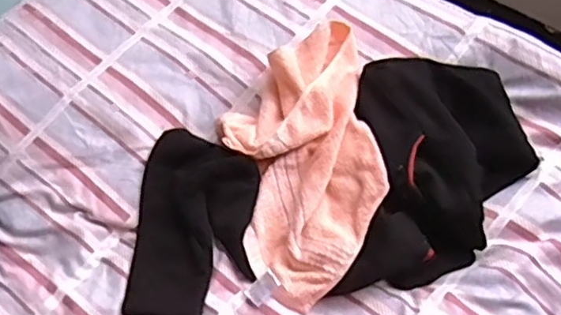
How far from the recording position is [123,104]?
3.021 feet

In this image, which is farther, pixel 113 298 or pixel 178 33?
pixel 178 33

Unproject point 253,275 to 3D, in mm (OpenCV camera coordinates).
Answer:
(-36, 156, 828)

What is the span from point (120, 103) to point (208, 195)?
20.3 centimetres

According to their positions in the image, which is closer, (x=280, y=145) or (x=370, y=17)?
(x=280, y=145)

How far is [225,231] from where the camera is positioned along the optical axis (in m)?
0.846

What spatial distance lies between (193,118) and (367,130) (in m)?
0.260

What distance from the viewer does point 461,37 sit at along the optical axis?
3.105 ft

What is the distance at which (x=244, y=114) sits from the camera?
0.926 m

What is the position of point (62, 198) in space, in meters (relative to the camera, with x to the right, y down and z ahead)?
(-0.307, 0.058, 0.875)

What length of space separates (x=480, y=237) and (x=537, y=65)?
11.14 inches

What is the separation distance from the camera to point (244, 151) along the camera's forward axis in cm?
86.3

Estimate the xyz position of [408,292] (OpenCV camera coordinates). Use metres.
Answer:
(0.166, 0.176, 0.820)

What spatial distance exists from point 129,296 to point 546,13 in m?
1.365

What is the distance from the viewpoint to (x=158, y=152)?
0.890 m

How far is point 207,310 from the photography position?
817 millimetres

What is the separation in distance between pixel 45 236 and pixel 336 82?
1.527 ft

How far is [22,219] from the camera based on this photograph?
0.872 metres

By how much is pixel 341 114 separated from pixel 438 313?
0.965 feet

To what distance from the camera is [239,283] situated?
2.712ft

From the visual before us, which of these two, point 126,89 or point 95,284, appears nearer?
point 95,284
